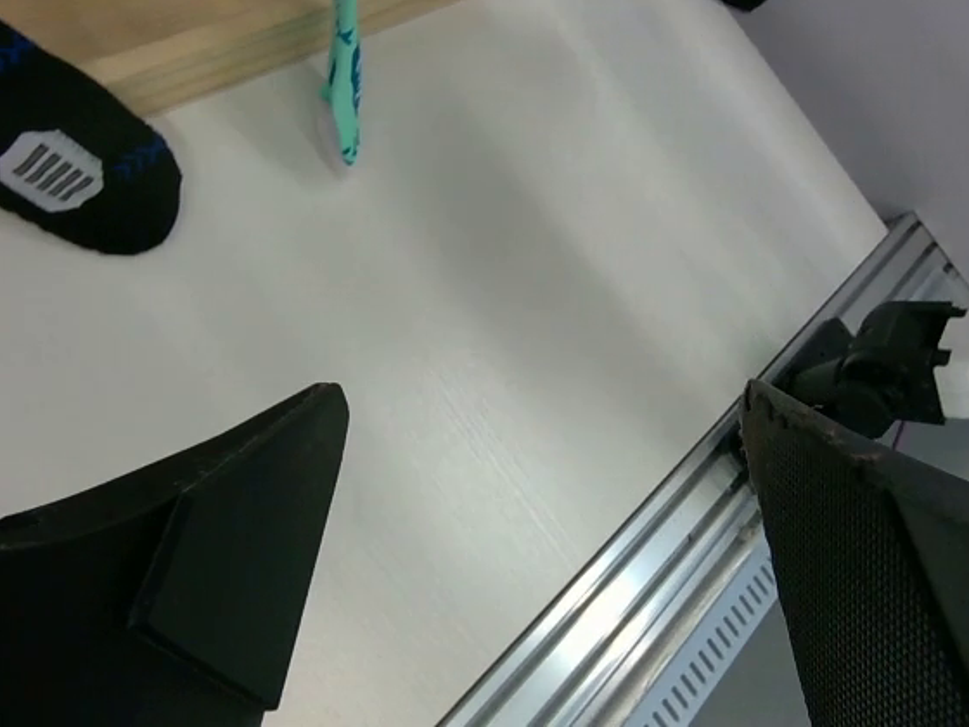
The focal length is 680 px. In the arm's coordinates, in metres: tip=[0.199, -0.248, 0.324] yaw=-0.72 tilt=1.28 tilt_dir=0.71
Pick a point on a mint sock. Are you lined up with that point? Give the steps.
Mint sock: pixel (346, 52)
Where the gripper would land if it went straight down: (327, 516)
Error right in the image ≈ -0.034 m, ignoring height (the point only appears right of the landing spot because of the viewpoint)
Error up in the image ≈ 0.254 m
Image right, in the arm's axes = (cos(yaw), sin(yaw)) = (cos(-0.72), sin(-0.72)) = (0.752, -0.659)
Image up, in the arm's axes = (-sin(yaw), cos(yaw)) = (0.659, 0.752)
Move = error right * image right + error up * image up = -0.034 * (0.752, -0.659) + 0.254 * (0.659, 0.752) = (0.142, 0.213) m
New position = tip + move = (0.199, -0.248) + (0.142, 0.213) = (0.341, -0.035) m
Length of the move = sqrt(0.142^2 + 0.213^2) = 0.256 m
Lined up (within 0.02 m)? 0.256 >= 0.02, so no
